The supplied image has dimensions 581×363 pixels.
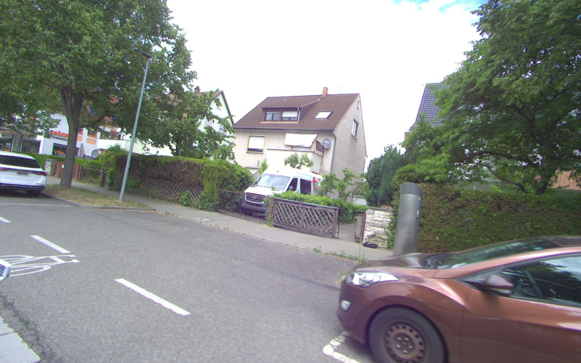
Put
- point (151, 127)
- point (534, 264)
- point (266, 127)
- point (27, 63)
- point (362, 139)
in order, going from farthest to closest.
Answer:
point (362, 139), point (266, 127), point (151, 127), point (27, 63), point (534, 264)

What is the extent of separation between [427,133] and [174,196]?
37.9 feet

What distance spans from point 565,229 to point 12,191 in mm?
16358

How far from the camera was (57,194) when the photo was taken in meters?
11.8

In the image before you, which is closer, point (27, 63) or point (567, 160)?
point (567, 160)

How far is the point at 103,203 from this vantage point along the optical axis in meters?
11.0

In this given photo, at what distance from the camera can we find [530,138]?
9.22 meters

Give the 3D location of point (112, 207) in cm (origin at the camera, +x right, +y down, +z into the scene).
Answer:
(-630, 60, 1051)

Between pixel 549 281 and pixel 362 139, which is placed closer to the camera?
pixel 549 281

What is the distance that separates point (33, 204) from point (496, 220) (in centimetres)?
1325

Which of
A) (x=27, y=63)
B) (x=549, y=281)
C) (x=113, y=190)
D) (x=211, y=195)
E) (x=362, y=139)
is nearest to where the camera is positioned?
(x=549, y=281)

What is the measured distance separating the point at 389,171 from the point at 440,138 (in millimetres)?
2160

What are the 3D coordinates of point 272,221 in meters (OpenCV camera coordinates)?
(-0.73, 1.18, 11.50)

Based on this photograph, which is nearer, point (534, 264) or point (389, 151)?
point (534, 264)

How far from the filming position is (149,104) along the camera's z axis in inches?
519

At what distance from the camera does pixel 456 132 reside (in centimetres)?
801

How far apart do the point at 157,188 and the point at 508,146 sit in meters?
14.9

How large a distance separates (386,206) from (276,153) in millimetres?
14759

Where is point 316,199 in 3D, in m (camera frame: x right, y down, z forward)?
(1.19, 0.47, 14.49)

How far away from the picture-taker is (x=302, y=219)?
35.5ft

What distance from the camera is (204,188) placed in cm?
1354

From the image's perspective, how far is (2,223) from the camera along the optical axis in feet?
20.8

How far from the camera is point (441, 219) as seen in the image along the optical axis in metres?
8.24
